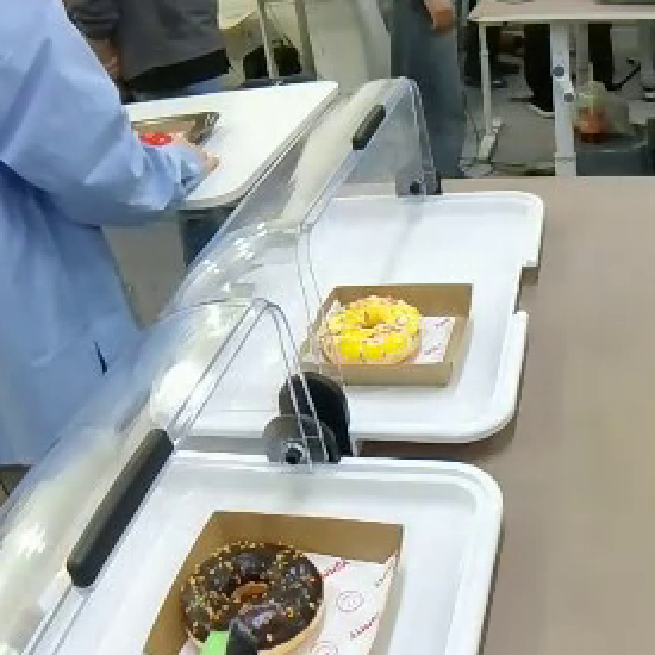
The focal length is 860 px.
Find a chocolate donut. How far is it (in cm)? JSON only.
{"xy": [260, 587], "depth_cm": 54.2}
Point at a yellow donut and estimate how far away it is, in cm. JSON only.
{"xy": [372, 332], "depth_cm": 76.7}
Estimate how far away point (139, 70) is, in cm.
175.3
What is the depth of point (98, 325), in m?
1.023
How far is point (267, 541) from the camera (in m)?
0.583
